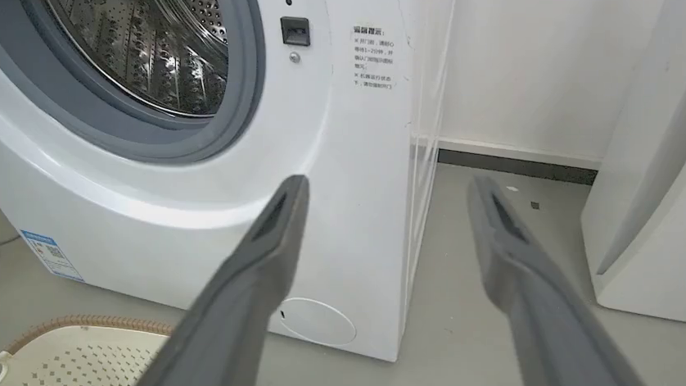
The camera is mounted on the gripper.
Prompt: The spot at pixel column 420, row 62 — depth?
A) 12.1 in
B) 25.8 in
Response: A

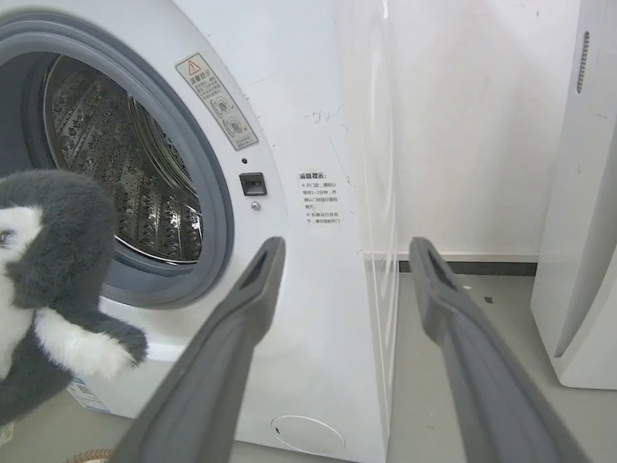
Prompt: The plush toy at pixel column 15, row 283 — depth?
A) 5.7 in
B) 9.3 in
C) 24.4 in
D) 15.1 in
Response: B

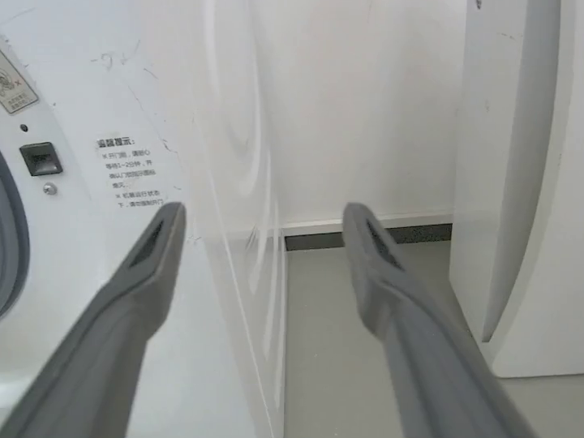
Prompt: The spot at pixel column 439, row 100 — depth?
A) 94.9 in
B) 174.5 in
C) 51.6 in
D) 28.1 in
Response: D

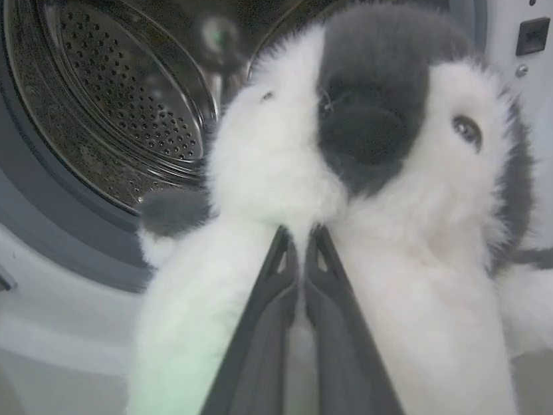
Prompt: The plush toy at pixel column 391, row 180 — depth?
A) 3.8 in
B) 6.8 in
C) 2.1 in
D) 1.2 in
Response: A

